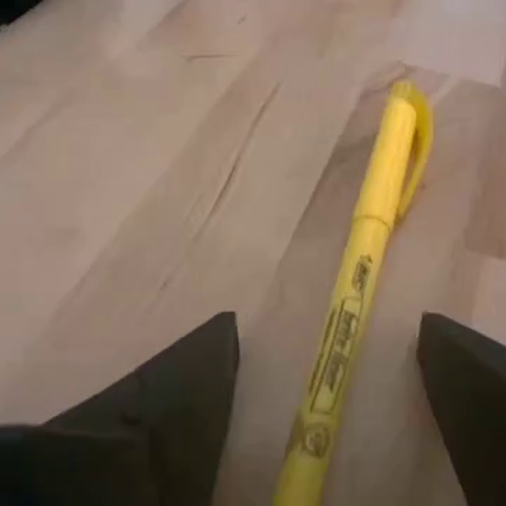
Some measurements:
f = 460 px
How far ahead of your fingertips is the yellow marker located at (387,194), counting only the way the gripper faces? It's 29 millimetres.
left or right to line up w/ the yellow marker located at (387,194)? Confirmed: right.
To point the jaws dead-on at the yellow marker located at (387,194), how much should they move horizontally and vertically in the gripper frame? Move 17 millimetres right and 27 millimetres up.
